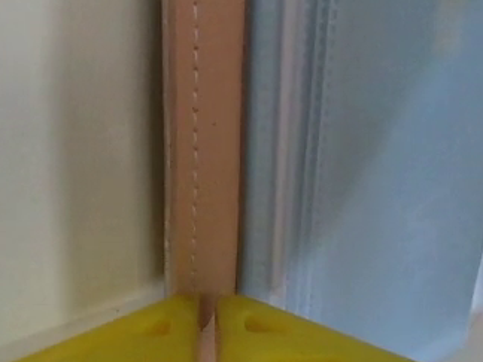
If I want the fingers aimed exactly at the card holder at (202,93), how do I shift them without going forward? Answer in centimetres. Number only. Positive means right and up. [-0.1, +3.9]
